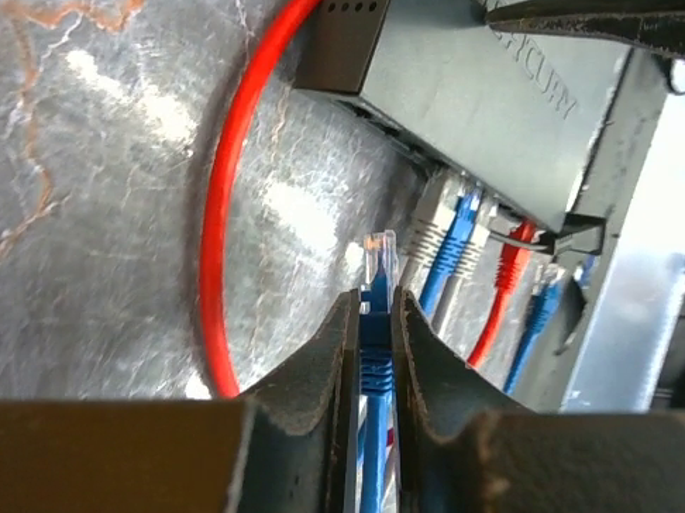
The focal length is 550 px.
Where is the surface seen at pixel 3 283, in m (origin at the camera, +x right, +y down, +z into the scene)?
(-0.068, 0.005, 0.116)

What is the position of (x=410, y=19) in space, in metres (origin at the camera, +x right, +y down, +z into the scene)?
(0.018, -0.062, 0.140)

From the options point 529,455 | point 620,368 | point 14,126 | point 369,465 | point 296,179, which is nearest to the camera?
point 529,455

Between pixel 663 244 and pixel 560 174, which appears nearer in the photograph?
pixel 560 174

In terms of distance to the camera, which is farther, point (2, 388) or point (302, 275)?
point (302, 275)

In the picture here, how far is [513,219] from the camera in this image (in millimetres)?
257

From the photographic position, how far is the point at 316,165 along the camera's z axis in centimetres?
17.3

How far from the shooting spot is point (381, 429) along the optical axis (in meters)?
0.140

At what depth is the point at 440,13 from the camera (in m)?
0.148

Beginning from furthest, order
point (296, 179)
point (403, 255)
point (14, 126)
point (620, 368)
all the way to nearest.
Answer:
point (620, 368)
point (403, 255)
point (296, 179)
point (14, 126)

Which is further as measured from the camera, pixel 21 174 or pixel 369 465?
pixel 369 465

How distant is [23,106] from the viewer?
11.0cm

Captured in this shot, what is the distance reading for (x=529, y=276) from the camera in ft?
1.081

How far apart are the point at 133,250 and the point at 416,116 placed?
8.2 cm

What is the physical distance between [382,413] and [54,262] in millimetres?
84

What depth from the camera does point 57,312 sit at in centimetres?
12.5

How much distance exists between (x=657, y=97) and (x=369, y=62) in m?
0.416

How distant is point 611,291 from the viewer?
0.470 meters

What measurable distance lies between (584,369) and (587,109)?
29.1 cm

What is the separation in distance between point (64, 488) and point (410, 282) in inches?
6.64

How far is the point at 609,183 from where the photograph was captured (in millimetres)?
401

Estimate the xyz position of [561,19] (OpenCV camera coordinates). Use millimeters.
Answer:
(59, -64, 142)

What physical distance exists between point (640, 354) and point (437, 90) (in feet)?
2.017
